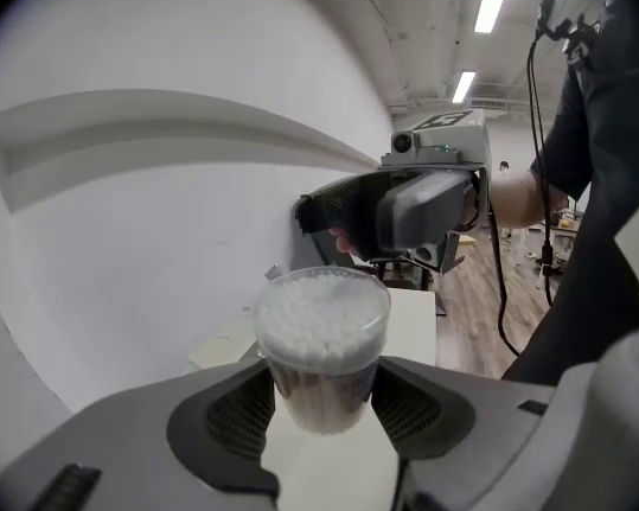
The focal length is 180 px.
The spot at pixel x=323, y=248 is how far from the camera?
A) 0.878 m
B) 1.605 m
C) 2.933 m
A)

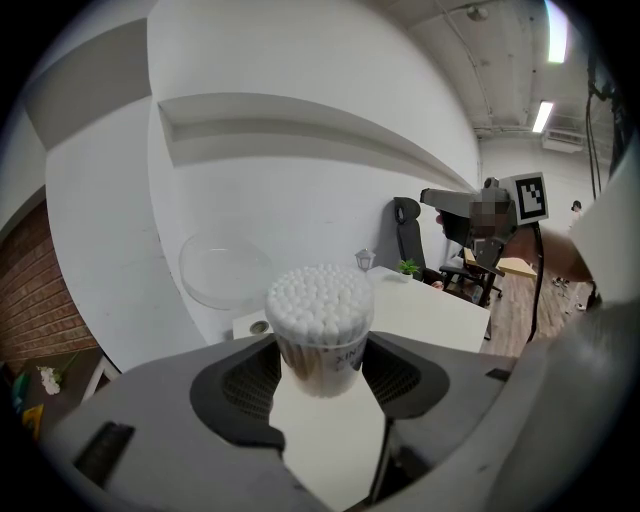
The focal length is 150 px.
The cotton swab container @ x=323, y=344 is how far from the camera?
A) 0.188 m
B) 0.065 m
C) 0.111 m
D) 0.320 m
B)

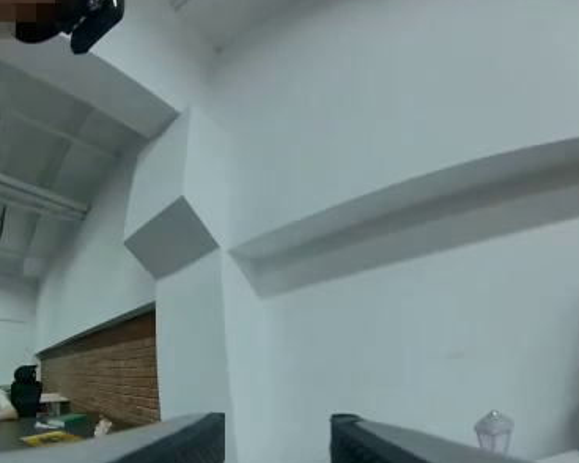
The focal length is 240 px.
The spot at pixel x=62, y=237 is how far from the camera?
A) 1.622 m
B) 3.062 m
B)

